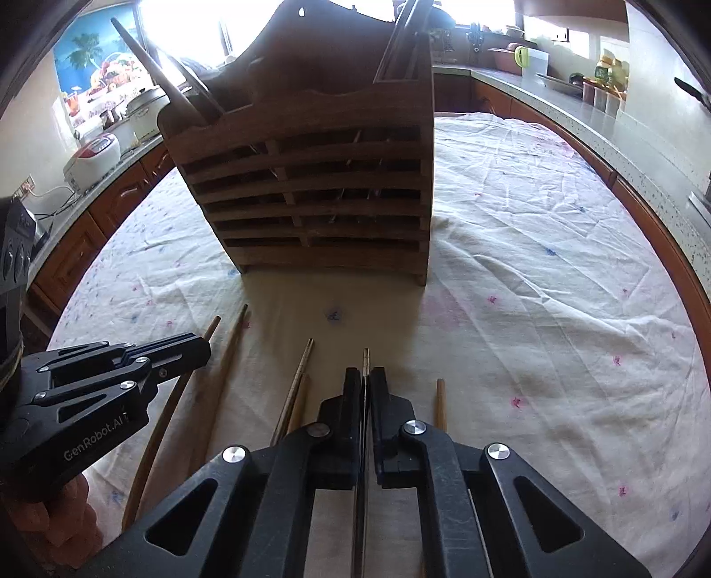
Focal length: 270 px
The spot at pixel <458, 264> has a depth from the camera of 172 mm.
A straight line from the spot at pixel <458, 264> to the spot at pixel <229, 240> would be 159 mm long.
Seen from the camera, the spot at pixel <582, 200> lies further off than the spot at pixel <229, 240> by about 30 mm.
